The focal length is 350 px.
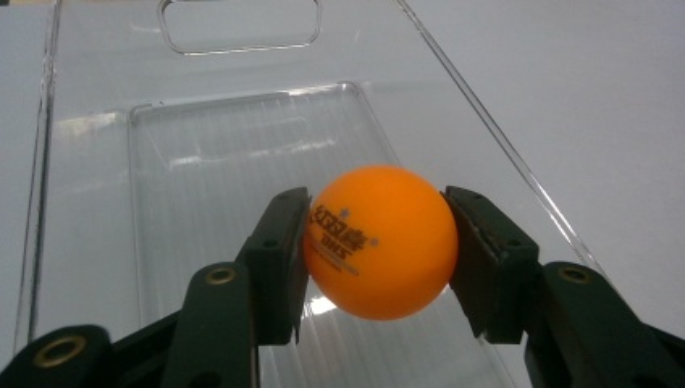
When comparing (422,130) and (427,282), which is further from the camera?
(422,130)

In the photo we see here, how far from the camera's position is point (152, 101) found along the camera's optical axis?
220mm

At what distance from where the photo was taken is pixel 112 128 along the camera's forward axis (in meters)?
0.20

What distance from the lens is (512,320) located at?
7.4 cm

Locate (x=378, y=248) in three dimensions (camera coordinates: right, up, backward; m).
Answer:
(0.009, -0.012, -0.079)

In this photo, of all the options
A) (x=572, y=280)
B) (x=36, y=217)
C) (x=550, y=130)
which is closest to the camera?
(x=572, y=280)

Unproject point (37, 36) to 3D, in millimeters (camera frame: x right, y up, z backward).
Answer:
(-204, 105, -233)

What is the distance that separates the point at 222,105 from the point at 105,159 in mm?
74

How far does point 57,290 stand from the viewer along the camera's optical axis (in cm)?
15.5

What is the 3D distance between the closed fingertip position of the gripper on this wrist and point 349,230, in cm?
3.1

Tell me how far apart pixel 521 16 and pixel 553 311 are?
381 millimetres

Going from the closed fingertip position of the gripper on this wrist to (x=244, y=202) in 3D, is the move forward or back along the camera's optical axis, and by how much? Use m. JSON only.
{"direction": "forward", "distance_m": 0.080}

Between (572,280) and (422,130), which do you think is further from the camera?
(422,130)

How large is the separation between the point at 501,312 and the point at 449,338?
0.11 meters

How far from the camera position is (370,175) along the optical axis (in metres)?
0.09

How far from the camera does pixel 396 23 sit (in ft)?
1.01

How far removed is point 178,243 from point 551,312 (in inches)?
6.48

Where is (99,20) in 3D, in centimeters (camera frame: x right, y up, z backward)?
(-17.5, 12.5, -25.1)

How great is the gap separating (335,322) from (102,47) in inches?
9.40

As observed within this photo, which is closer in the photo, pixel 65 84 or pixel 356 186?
pixel 356 186

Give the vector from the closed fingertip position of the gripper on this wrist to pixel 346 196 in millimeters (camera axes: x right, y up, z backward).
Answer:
(-9, 6, 26)

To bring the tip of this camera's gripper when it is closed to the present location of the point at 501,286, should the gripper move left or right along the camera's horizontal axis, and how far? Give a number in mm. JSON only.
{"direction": "right", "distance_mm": 22}

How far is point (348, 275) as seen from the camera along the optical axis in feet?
0.27

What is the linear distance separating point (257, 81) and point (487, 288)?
21.5cm

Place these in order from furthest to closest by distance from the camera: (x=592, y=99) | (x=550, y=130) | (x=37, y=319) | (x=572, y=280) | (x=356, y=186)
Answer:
1. (x=592, y=99)
2. (x=550, y=130)
3. (x=37, y=319)
4. (x=356, y=186)
5. (x=572, y=280)

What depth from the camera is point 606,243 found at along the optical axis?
0.22 meters

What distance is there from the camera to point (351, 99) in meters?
0.25
